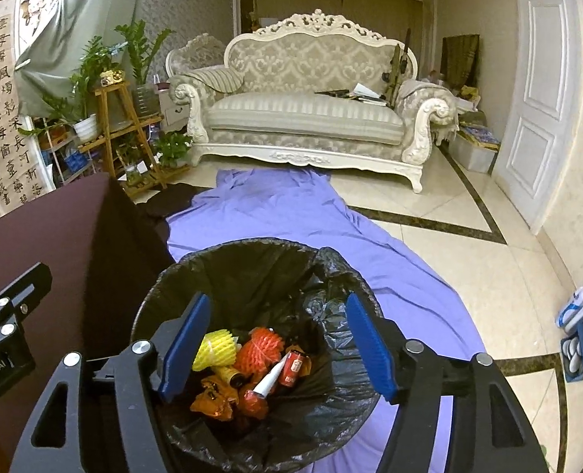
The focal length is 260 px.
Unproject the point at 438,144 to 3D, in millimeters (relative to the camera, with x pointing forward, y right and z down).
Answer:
(2294, 1590, -975)

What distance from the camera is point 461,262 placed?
105.8cm

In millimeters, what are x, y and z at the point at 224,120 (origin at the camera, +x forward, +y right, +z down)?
(1480, -421, -746)

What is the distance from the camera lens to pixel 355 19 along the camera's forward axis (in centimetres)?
324.7

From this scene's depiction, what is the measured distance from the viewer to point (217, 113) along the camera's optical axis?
4.817ft

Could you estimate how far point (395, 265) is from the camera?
1.044 metres

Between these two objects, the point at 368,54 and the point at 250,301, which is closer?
the point at 250,301

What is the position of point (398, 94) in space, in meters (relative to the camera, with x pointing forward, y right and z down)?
(1.447, 0.739, -0.964)

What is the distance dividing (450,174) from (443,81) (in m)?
1.782

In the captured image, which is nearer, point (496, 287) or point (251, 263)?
point (251, 263)

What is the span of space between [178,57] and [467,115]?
3308 mm

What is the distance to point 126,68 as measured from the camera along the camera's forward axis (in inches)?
39.31

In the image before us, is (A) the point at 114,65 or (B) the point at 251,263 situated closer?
(B) the point at 251,263

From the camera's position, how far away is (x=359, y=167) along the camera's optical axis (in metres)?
1.511

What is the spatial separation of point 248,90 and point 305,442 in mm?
2224

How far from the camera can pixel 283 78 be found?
1.772m

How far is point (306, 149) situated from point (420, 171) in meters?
0.736

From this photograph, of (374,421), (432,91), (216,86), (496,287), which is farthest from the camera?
(216,86)

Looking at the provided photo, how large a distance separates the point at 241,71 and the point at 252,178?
3.492ft

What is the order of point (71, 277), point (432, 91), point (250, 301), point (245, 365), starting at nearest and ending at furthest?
point (71, 277) < point (245, 365) < point (250, 301) < point (432, 91)

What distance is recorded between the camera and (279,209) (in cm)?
132.4

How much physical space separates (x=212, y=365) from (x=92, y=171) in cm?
176.7

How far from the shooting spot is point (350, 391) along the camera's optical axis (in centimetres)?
20.6
